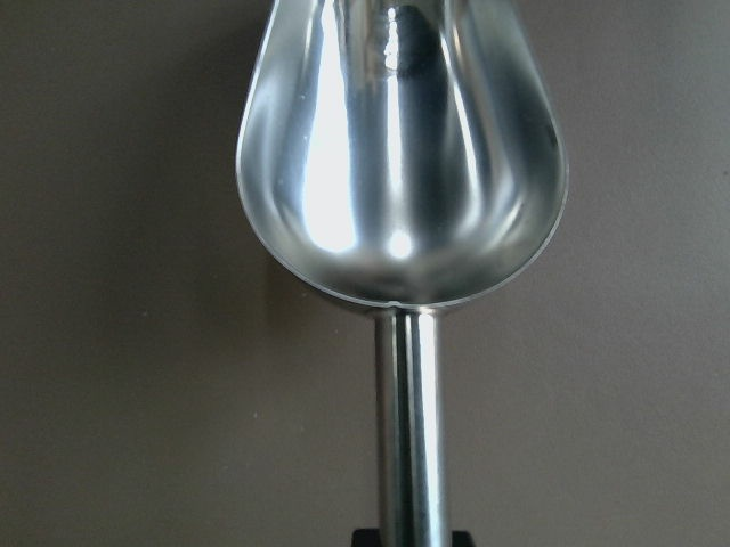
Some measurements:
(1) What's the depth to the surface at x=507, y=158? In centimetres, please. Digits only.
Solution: 14.7
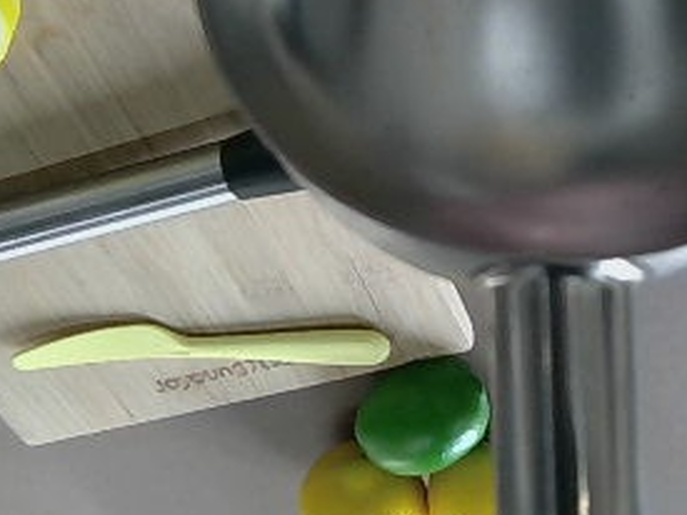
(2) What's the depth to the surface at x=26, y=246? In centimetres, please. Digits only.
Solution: 47.9
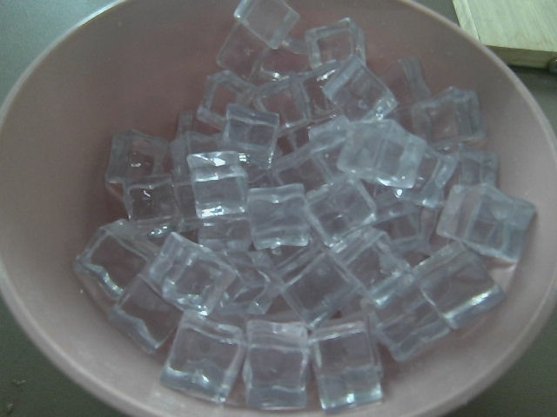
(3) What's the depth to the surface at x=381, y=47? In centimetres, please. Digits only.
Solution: 20.3
